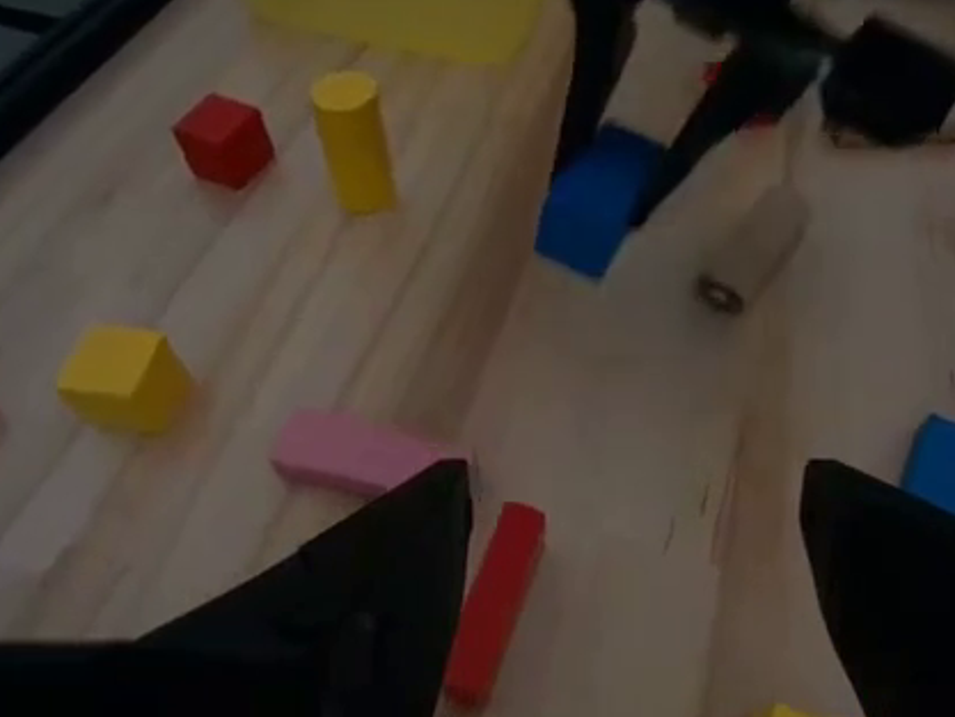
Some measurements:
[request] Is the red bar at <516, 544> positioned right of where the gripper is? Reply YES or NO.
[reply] NO
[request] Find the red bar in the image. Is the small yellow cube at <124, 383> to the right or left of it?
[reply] left
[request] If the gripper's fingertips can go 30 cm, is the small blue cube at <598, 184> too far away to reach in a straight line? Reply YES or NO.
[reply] NO
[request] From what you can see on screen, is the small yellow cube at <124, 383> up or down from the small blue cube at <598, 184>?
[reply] down
